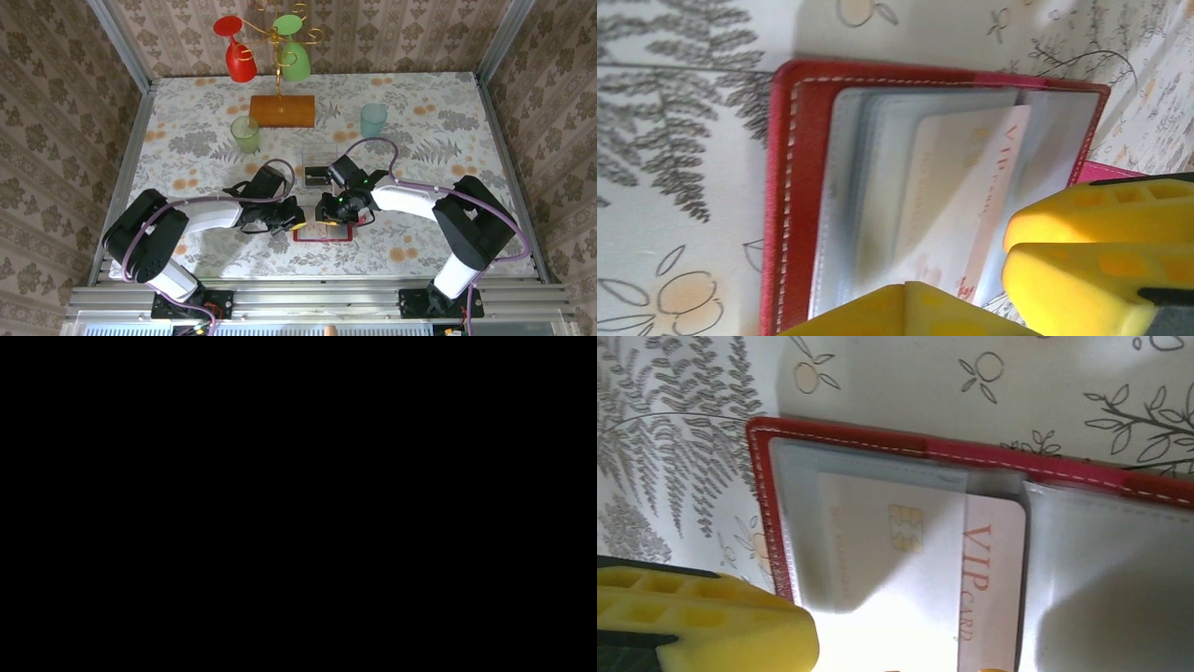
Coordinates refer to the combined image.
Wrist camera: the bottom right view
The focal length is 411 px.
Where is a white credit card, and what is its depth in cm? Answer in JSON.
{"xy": [990, 588], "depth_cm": 9.4}
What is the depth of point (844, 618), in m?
0.124
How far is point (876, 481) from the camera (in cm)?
9.8
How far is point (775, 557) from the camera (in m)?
0.132
